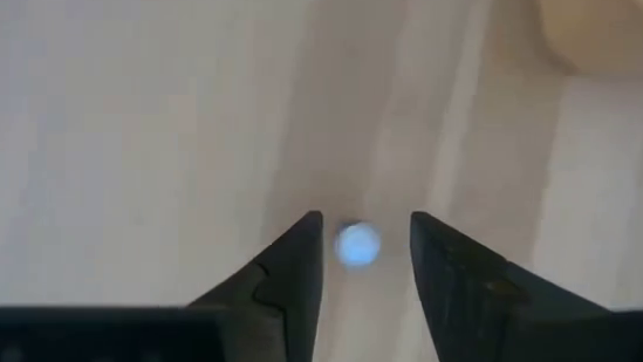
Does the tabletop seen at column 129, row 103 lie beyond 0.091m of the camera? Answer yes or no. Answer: Yes
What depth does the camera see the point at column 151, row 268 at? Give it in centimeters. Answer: Close to 20.4cm.
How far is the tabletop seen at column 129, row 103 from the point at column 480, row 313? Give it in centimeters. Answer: The distance is about 20.3cm.
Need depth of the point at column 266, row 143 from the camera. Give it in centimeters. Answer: Estimated at 20.2cm.
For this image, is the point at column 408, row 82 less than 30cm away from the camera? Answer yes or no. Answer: Yes
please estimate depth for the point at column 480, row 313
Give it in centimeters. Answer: Estimated at 6.6cm.
